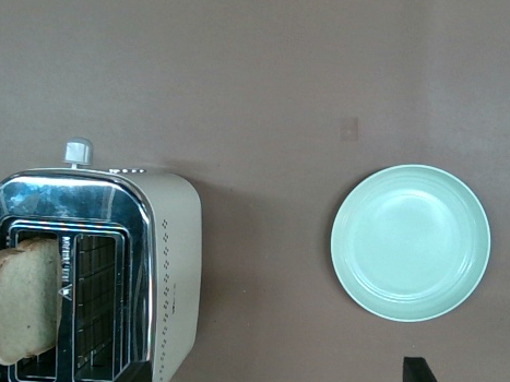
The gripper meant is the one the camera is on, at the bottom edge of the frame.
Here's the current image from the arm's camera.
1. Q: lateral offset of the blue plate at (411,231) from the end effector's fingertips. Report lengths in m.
The horizontal offset in the image from the tool tip to the blue plate at (411,231) is 0.143m right.
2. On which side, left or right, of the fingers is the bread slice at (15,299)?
To line up with the bread slice at (15,299), the gripper must shift left.
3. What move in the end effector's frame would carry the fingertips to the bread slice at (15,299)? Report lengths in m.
In the gripper's own frame, the offset from the fingertips to the bread slice at (15,299) is 0.235m left, 0.031m down and 0.186m forward.
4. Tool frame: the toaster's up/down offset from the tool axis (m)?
The up/down offset of the toaster from the tool axis, in the end effector's frame, is 0.029m up.
